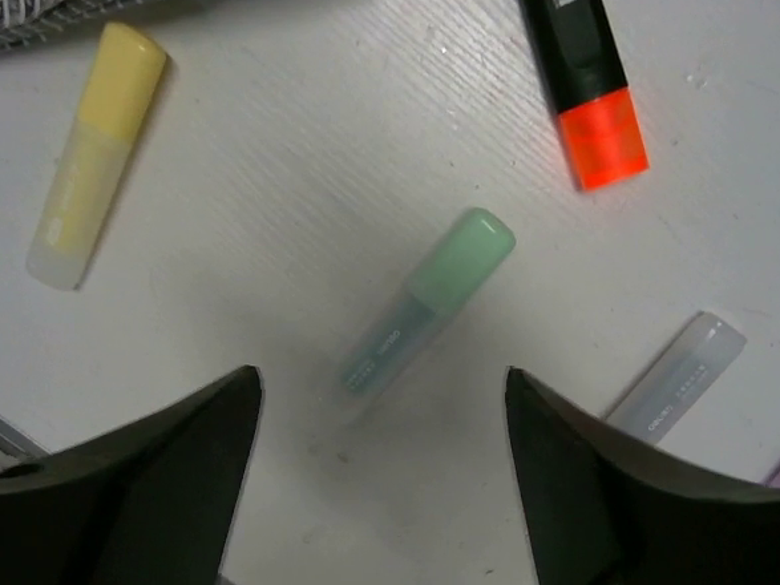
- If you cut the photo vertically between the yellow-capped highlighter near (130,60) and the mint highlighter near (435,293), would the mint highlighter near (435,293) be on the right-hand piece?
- yes
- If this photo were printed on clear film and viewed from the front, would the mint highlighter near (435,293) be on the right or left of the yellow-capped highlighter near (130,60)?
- right
